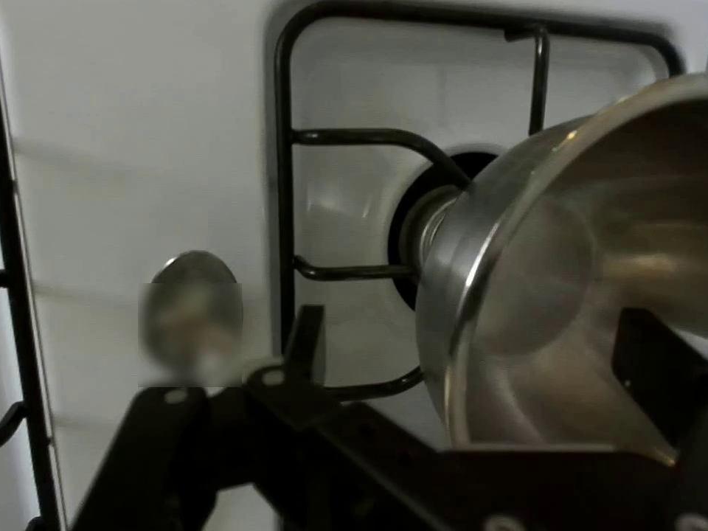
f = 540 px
Q1. Estimate, in the real 3D scene, the distance from the point at column 597, row 418 to the stove @ column 141, row 184. (in cm) Use a full sentence.
A1. The segment joining the point at column 597, row 418 and the stove @ column 141, row 184 has a length of 22.3 centimeters.

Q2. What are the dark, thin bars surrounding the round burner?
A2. A stove grate

Q3. What's the depth of the point at column 258, row 193 in this frame in cm? Use a full sentence.
A3. The camera is separated from the point at column 258, row 193 by 24.3 centimeters.

Q4. What's the depth of the stove @ column 141, row 184 in this frame in cm? Use a full sentence.
A4. The stove @ column 141, row 184 lies at roughly 22.6 centimeters from the camera.

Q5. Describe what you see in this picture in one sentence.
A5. A shiny metal pot is tilted over a burner on a white gas stove with dark metal grates, while a rounded metallic object, partly blurred, is to the left and black gripper parts are in the foreground.

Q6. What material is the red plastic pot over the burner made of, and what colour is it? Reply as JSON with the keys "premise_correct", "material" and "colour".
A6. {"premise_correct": false, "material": "metal", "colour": "silver"}

